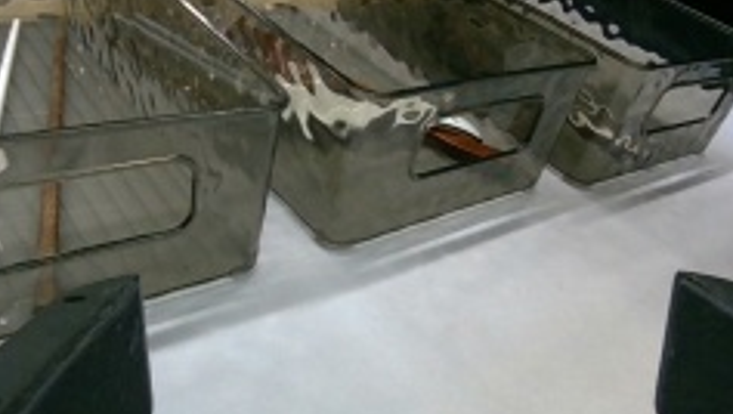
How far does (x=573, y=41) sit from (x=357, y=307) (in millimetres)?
185

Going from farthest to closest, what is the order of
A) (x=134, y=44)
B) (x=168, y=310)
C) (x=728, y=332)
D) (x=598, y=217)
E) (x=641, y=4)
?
(x=641, y=4)
(x=598, y=217)
(x=134, y=44)
(x=168, y=310)
(x=728, y=332)

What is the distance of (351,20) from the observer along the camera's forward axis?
0.50m

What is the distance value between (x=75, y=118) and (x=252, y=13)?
109mm

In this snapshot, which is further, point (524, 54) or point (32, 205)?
point (524, 54)

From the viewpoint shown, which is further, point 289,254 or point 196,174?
point 289,254

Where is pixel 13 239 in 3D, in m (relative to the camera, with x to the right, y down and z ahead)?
(-0.134, 0.012, 0.250)

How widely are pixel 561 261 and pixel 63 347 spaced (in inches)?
11.41

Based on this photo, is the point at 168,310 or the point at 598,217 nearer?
the point at 168,310

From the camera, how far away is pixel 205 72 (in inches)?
10.98

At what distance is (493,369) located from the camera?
0.26 meters

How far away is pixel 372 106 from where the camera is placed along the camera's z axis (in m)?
0.26

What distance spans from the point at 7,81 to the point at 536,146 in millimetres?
273

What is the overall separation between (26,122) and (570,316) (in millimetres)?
269

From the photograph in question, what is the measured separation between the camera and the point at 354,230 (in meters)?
0.29

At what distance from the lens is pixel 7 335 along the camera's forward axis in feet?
0.69

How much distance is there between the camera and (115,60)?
0.36 m

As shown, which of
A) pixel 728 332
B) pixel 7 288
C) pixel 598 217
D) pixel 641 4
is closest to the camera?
pixel 728 332

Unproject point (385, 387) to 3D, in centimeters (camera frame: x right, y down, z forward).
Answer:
(0.7, 6.5, 23.8)

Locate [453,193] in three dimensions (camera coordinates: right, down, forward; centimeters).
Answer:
(4.1, -0.6, 32.6)

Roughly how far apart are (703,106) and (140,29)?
33.4 centimetres

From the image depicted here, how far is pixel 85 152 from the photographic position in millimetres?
194

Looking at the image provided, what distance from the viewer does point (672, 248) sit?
0.36 metres
